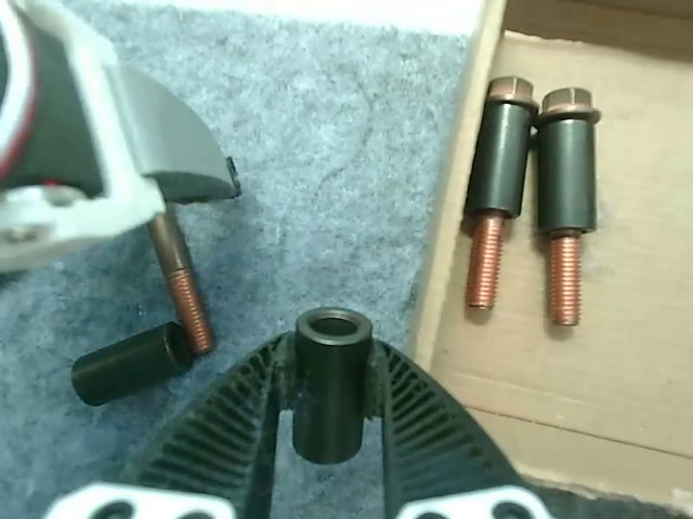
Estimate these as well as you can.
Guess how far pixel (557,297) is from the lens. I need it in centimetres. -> Its depth is about 15.7 centimetres.
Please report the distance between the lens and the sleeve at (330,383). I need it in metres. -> Looks like 0.116 metres.
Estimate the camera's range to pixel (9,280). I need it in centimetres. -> Its depth is about 17.9 centimetres.
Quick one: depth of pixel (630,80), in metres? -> Depth: 0.171 metres.
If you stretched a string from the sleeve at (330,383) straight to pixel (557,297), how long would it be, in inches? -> Close to 3.3 inches.
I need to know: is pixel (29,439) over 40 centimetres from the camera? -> No
